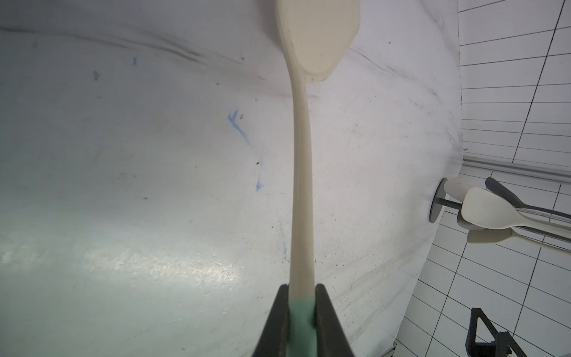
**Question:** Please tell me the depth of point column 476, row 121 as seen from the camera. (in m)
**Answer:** 0.619

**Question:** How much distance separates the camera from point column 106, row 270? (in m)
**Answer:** 0.111

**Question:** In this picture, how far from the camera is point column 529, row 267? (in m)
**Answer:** 0.626

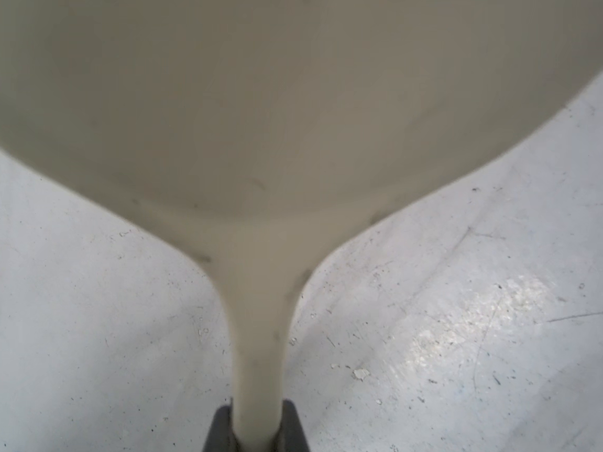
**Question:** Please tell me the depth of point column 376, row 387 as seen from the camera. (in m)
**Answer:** 0.214

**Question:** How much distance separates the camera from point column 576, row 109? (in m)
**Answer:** 0.166

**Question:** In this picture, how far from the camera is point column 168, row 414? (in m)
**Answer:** 0.257

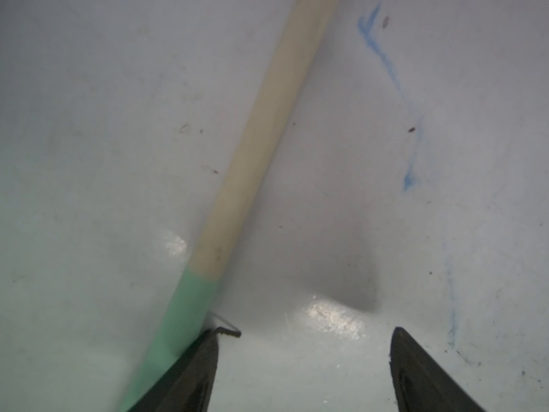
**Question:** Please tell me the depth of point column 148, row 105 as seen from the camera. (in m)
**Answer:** 0.076

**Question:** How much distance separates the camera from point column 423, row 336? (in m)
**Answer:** 0.106

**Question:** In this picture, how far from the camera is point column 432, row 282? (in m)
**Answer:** 0.099

